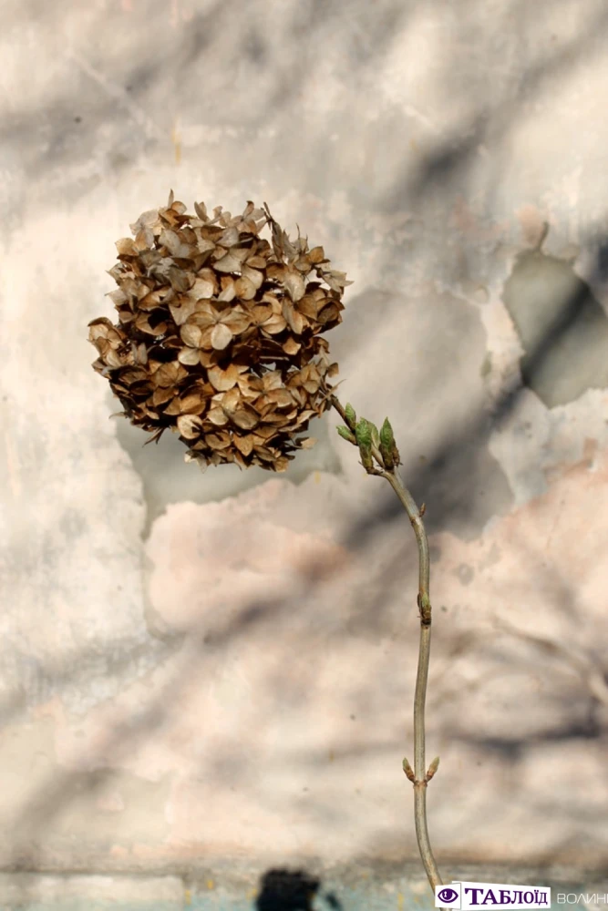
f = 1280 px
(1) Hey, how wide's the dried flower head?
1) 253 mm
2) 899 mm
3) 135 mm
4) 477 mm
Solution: 3
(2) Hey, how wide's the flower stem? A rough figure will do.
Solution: 6 mm.
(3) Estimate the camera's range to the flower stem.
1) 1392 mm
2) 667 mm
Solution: 2
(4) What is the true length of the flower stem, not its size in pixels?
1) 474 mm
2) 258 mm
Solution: 2
